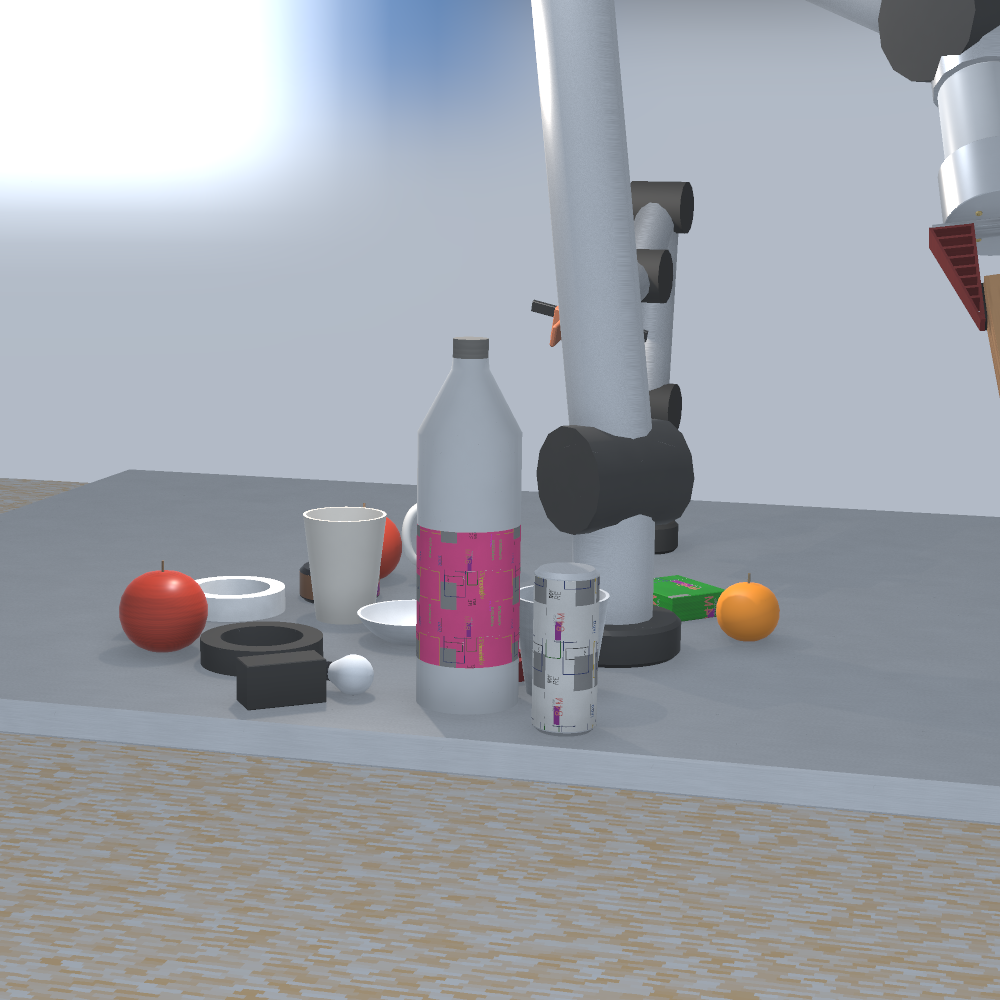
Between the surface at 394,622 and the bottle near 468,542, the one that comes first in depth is the bottle near 468,542.
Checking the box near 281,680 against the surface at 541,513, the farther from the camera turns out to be the surface at 541,513.
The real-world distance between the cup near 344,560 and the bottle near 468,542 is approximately 1.1 feet.
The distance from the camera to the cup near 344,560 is 6.0 feet.
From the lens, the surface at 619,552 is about 5.6 feet away.
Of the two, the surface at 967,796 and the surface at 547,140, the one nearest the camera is the surface at 967,796.
